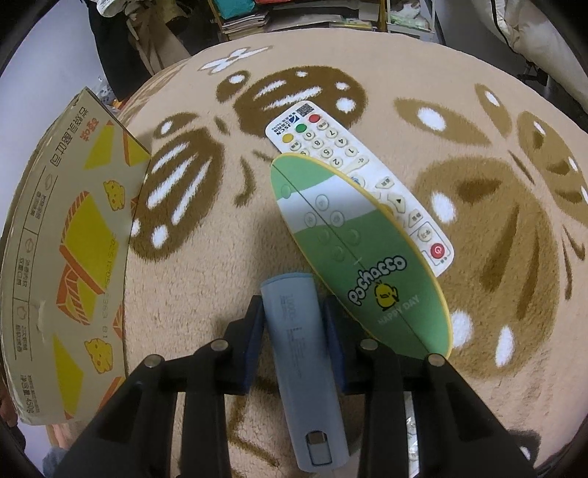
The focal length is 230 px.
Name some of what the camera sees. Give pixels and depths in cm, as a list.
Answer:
- white remote control (330, 146): 12.8 cm
- grey-blue power bank (297, 353): 9.3 cm

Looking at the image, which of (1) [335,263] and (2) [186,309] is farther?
(2) [186,309]

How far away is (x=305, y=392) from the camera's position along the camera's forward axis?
0.282ft

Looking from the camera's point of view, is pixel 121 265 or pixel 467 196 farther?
pixel 121 265

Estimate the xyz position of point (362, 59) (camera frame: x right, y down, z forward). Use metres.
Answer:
(0.077, -0.210, 0.185)

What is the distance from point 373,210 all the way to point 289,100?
14.2 cm

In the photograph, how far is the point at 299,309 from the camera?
9.9 cm

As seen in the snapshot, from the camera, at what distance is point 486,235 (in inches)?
4.27

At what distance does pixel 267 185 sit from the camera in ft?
0.49

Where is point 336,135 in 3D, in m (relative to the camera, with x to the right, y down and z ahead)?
(0.026, -0.068, 0.128)

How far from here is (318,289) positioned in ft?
0.40

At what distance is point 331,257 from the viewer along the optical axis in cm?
11.1

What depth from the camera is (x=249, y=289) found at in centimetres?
12.9

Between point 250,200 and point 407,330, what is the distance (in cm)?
12.2

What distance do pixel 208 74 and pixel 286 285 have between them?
299 mm

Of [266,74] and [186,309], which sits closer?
[186,309]

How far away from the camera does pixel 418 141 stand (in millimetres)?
137
